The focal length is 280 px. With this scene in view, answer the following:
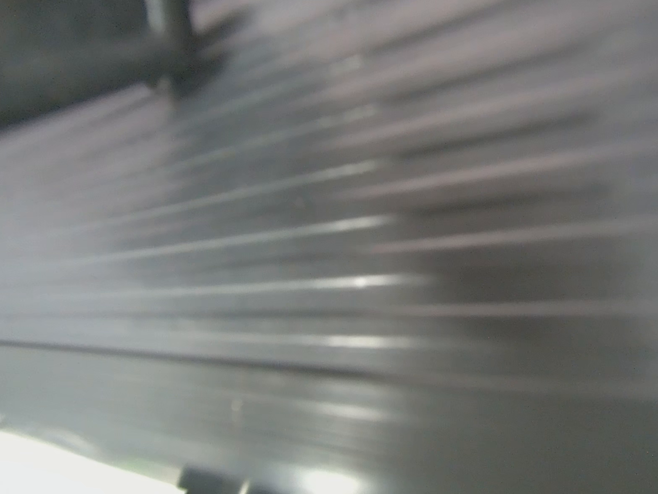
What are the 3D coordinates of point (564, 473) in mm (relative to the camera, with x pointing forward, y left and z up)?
(55, -49, -44)

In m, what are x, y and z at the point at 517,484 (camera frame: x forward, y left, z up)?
(0.074, -0.053, -0.062)

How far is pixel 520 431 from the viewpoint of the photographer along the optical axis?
2.75 inches

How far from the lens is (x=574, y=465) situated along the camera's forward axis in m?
0.076

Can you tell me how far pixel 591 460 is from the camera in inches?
2.93

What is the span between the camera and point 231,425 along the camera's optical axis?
131mm

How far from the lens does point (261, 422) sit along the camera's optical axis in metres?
0.124

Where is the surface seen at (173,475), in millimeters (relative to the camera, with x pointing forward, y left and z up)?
(148, 79, -109)

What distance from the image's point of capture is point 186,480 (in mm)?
143

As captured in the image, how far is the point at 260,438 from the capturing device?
0.124m

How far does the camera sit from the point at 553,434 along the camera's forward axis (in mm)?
78

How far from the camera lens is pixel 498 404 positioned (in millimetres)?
85
